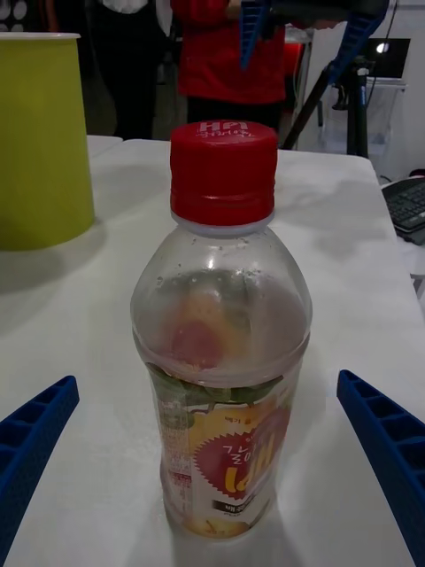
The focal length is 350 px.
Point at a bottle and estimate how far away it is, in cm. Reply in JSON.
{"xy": [221, 325], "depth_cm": 10.7}
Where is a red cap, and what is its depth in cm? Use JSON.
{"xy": [219, 172], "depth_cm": 8.9}
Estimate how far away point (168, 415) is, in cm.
13.4
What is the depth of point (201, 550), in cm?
18.9
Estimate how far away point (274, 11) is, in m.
0.42
